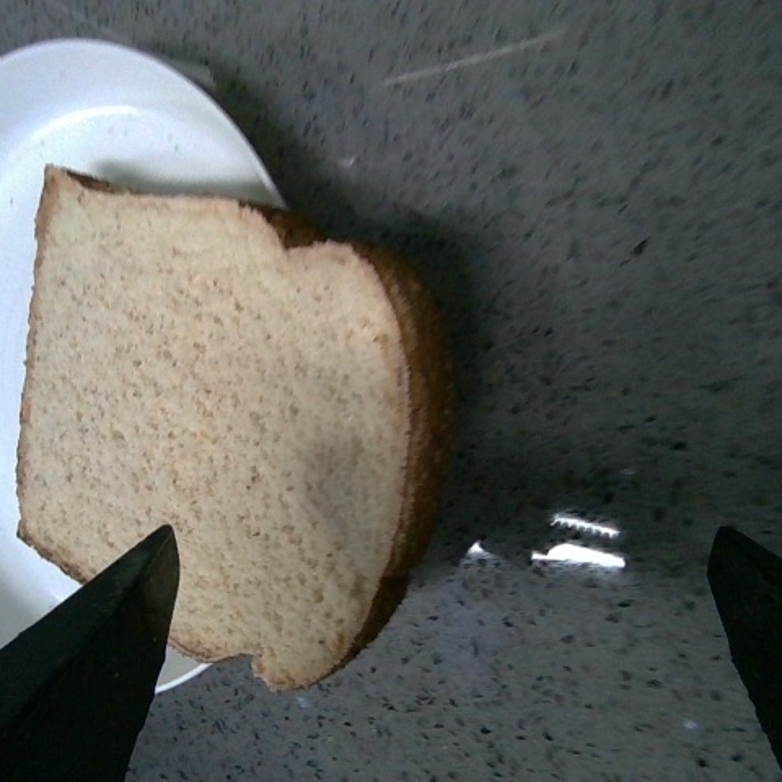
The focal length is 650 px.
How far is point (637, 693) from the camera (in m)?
0.14
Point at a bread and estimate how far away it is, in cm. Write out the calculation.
Location: (237, 373)
Opposite edges: (184, 652), (265, 209)
Apparent size = sqrt((265 - 184)^2 + (652 - 209)^2) = 450 px
Real size ≈ 10.0 cm
Depth = focal length * real size / apparent size = 650 * 10.0 / 450 = 14.4 cm
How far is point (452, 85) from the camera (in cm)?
14.8
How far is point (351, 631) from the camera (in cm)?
12.3
